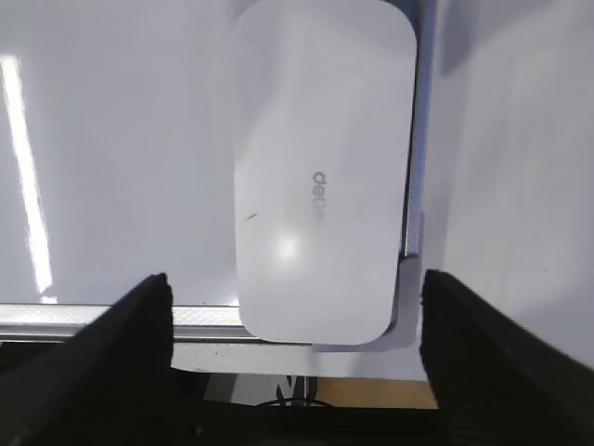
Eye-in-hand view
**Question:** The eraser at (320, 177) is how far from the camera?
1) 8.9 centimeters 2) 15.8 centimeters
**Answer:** 2) 15.8 centimeters

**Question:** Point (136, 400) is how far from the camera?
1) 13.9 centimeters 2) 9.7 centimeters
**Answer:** 2) 9.7 centimeters

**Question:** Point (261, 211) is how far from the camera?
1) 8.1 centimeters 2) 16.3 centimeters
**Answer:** 2) 16.3 centimeters

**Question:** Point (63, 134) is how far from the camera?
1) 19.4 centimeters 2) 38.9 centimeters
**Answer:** 1) 19.4 centimeters

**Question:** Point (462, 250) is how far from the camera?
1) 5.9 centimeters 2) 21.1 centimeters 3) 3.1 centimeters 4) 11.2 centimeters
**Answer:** 2) 21.1 centimeters

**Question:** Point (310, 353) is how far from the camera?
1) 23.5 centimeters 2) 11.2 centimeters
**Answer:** 1) 23.5 centimeters

